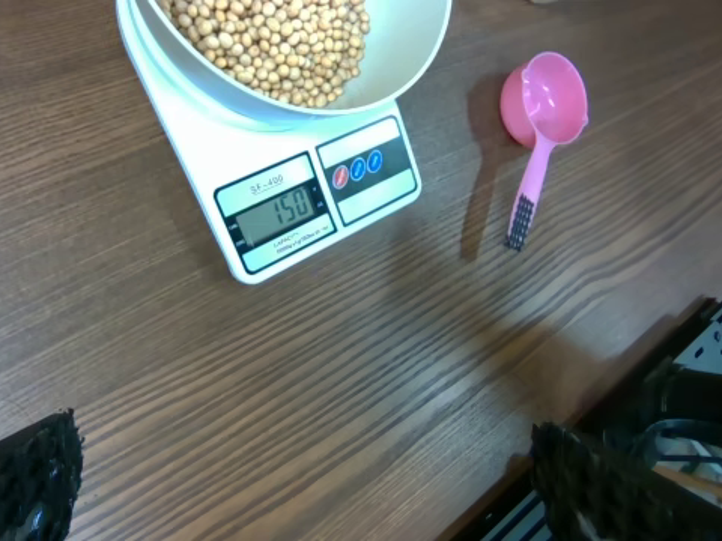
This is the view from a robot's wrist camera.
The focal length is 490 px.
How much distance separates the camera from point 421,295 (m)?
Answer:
about 0.372 m
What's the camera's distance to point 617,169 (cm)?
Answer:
about 48.9 cm
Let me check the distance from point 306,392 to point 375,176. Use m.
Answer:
about 0.152 m
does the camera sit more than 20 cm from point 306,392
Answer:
yes
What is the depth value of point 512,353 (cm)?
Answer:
about 41.6 cm
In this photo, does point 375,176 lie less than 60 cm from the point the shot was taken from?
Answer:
yes
